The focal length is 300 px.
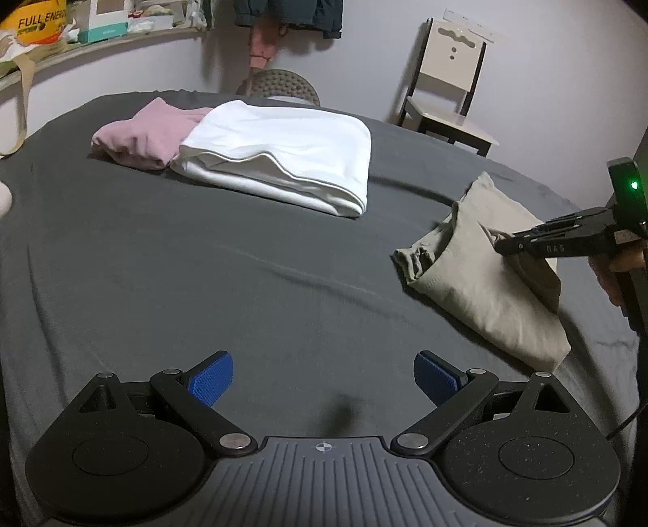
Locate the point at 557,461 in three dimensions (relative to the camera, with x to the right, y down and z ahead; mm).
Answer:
(52, 40, 44)

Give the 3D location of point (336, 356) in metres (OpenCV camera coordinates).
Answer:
(0.008, 0.049, 0.202)

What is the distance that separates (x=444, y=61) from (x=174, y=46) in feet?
4.23

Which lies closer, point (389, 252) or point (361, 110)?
point (389, 252)

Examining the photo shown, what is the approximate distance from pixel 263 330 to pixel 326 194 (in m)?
0.16

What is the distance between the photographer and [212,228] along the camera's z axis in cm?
25.7

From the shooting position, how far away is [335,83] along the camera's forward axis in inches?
55.04

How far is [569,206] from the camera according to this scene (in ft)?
2.01

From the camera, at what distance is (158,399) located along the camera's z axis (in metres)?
0.08

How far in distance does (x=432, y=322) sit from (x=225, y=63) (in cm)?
164.8

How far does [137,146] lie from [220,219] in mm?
160

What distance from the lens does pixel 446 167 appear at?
48.4 centimetres

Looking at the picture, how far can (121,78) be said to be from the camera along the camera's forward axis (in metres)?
0.56

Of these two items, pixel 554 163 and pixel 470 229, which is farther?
pixel 554 163

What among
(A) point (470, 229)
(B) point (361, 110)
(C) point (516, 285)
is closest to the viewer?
(C) point (516, 285)

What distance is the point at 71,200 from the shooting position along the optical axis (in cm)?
24.0

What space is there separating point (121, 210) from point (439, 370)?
0.994 feet

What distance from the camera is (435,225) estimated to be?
34.4 cm

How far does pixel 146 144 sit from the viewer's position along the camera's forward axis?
0.926 feet

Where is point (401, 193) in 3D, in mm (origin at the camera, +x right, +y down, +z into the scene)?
(100, -116, 374)

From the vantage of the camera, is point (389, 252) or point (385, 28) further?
point (385, 28)

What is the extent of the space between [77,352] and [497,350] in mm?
332

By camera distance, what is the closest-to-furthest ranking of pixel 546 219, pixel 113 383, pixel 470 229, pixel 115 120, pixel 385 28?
1. pixel 113 383
2. pixel 470 229
3. pixel 115 120
4. pixel 546 219
5. pixel 385 28
